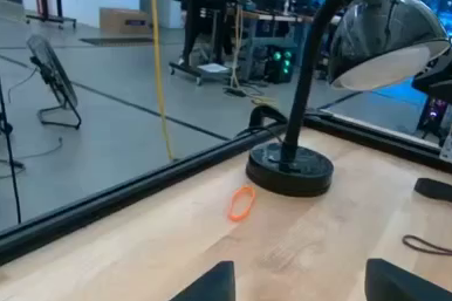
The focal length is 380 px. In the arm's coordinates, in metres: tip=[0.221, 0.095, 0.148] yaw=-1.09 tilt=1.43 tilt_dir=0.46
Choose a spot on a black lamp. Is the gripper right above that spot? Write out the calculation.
Black lamp: at (391, 36)
Spot straight below the gripper: below the image
Gap right in the image ~ 0.109 m
Gap up in the image ~ 0.324 m
Image right, in the arm's axes = (cos(yaw), sin(yaw)) = (cos(-1.09), sin(-1.09)) = (0.462, -0.887)
Image up, in the arm's axes = (-sin(yaw), cos(yaw)) = (0.887, 0.462)
Move = gap right * image right + gap up * image up = 0.109 * (0.462, -0.887) + 0.324 * (0.887, 0.462) = (0.338, 0.053) m
New position = tip + move = (0.221, 0.095) + (0.338, 0.053) = (0.559, 0.148) m
Length of the move = sqrt(0.338**2 + 0.053**2) = 0.342 m
Lined up (within 0.02 m)? 0.342 >= 0.02, so no
